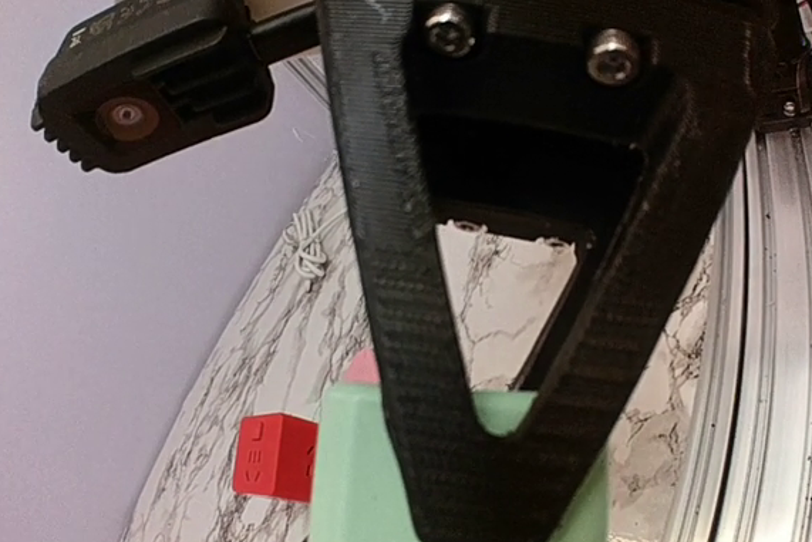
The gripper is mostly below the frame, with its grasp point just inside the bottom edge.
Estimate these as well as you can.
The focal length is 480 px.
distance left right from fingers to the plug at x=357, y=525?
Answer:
I'd say 12 mm to the left.
